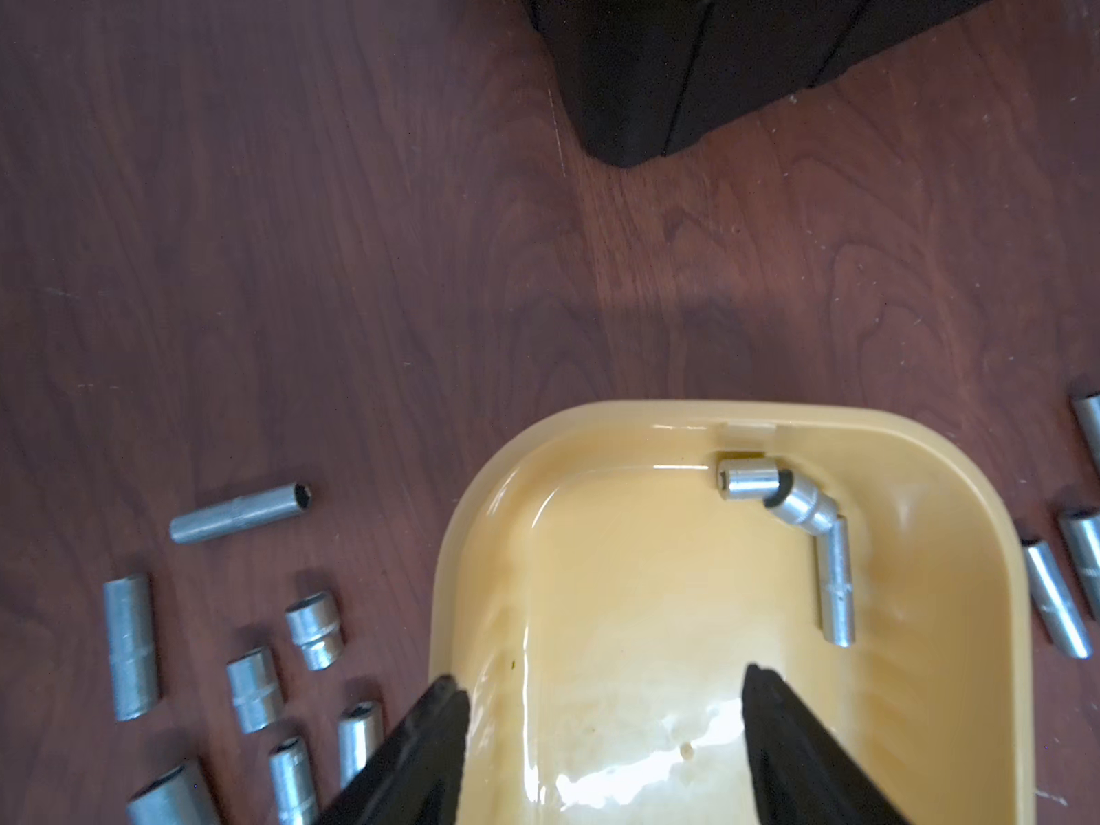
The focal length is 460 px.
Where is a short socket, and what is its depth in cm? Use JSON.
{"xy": [311, 617], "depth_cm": 17.1}
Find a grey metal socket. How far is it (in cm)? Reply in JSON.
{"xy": [132, 651], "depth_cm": 17.2}
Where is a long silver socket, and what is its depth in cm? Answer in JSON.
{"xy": [251, 511], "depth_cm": 17.7}
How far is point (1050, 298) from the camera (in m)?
0.206
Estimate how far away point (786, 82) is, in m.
0.179
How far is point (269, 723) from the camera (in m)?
0.173
